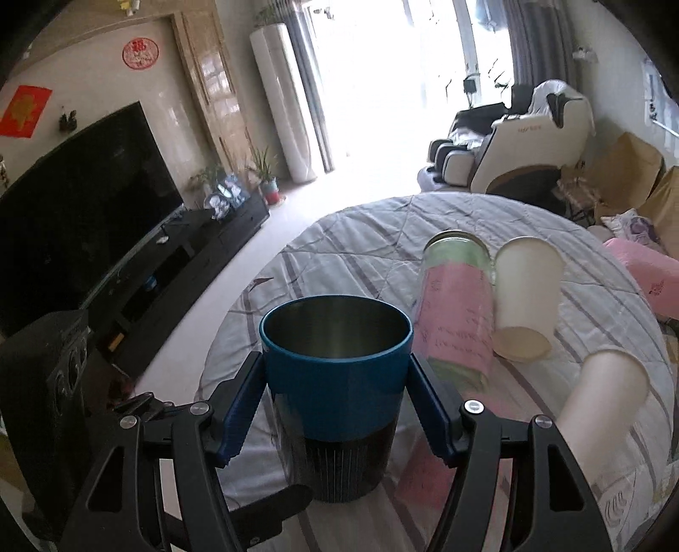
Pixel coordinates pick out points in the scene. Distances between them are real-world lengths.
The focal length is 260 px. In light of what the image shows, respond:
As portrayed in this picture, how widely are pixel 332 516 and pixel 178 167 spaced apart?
199.1 cm

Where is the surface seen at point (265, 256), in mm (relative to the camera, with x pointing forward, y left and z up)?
(1609, 439, 221)

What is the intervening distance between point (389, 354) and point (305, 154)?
8.362 feet

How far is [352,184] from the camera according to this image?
7.102 feet

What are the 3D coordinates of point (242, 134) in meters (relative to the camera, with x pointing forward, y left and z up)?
(1.825, 0.774, 1.321)

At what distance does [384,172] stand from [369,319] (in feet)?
7.946

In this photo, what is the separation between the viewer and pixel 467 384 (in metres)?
0.123

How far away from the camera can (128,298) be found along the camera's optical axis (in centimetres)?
102.9

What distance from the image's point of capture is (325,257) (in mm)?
307

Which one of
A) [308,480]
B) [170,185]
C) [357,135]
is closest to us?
[308,480]

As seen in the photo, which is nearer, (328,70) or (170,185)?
(170,185)

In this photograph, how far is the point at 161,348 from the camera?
120.2cm

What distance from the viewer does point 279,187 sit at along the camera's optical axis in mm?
2438

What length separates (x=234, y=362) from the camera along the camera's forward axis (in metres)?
0.224

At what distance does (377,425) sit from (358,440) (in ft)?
0.033

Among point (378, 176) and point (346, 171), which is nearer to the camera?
point (378, 176)

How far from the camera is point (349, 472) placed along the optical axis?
0.347 ft

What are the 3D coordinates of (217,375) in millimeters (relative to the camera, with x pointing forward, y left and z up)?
(218, 109, -78)

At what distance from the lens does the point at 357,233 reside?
12.94 inches

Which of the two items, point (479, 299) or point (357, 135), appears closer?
point (479, 299)

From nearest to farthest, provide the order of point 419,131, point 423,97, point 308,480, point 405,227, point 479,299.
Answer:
point 308,480 → point 479,299 → point 405,227 → point 423,97 → point 419,131

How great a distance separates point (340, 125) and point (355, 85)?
50.9 cm

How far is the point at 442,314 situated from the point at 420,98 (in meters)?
2.676
